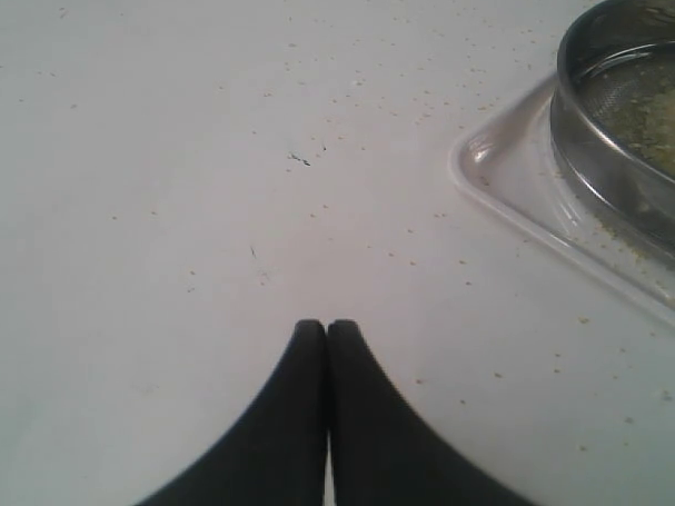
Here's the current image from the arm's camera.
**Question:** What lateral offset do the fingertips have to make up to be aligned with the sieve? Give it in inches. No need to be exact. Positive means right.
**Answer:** 7

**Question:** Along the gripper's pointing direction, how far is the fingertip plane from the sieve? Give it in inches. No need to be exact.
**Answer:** 9

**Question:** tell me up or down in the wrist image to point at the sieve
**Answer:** up

